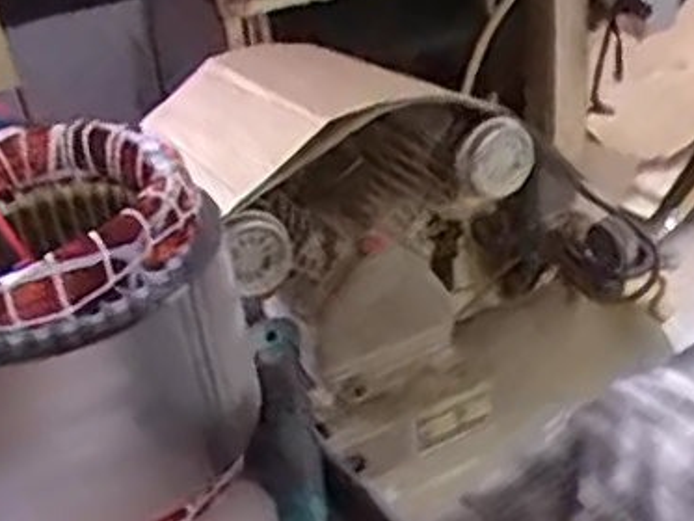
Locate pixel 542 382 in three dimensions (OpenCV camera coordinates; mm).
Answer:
(228, 142, 1242)

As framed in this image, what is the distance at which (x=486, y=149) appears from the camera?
102.9 cm

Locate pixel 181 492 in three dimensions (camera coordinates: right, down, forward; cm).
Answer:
(-8.2, 11.5, 52.8)

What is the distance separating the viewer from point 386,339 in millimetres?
1123

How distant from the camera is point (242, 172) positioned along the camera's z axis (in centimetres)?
104.3

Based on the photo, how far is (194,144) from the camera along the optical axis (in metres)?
0.972

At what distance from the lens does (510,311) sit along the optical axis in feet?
4.066

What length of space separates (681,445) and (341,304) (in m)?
0.865

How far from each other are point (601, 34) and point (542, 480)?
143.1 cm

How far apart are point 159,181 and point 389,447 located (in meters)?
0.735

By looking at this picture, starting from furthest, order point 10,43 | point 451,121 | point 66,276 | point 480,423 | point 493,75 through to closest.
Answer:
1. point 493,75
2. point 10,43
3. point 480,423
4. point 451,121
5. point 66,276

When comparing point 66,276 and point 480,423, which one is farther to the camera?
point 480,423

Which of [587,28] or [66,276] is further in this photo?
[587,28]

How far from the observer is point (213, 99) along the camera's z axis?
0.980 metres

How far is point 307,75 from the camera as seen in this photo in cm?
120.8

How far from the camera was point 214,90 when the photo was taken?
0.993 metres

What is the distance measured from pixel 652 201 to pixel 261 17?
107.3 centimetres

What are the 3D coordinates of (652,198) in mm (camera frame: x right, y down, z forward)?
(584, -119, 2042)

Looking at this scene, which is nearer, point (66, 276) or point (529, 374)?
point (66, 276)

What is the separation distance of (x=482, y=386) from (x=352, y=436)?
17.3 centimetres

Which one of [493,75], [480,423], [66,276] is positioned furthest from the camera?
[493,75]

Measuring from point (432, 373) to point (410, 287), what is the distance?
10.1cm

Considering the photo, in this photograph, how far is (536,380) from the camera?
123.7cm
